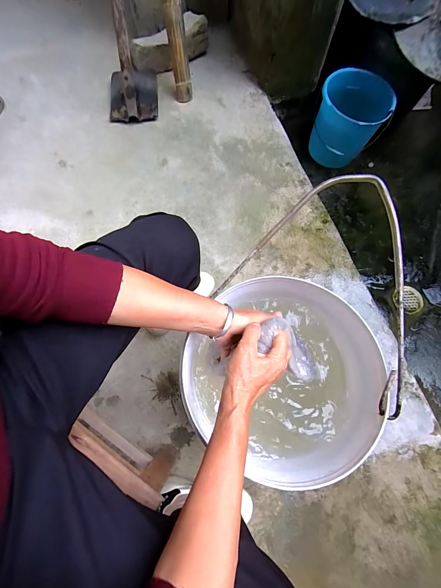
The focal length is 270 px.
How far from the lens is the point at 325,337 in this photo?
519 millimetres

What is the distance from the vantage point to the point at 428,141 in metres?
1.42

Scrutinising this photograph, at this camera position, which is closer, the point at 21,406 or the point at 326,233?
the point at 21,406

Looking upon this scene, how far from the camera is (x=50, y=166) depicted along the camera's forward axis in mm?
959

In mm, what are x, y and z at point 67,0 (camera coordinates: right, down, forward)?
(-724, -1388, 1272)

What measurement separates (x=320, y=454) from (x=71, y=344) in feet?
1.35

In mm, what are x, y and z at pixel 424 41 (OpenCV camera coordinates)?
(752, -934, 993)

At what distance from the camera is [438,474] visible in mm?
668

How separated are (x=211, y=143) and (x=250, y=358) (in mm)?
976

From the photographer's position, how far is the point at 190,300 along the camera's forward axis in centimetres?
35.8

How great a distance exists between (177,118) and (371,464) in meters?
1.30

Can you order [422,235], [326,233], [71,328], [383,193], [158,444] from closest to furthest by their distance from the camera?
[71,328] → [383,193] → [158,444] → [326,233] → [422,235]

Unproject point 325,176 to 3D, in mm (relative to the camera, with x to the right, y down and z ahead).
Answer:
(512, -573, 1312)

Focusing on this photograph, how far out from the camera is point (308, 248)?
884mm

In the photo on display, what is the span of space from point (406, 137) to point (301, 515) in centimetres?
179.1

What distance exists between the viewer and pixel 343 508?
0.65 m

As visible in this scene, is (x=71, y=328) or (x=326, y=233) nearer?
(x=71, y=328)

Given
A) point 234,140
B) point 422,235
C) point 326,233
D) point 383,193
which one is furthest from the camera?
point 422,235

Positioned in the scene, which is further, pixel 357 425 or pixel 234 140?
pixel 234 140

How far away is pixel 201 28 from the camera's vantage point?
1.08 m

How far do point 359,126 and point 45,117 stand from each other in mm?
1235

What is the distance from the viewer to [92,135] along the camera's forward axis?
1.04m

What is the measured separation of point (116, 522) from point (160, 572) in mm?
75
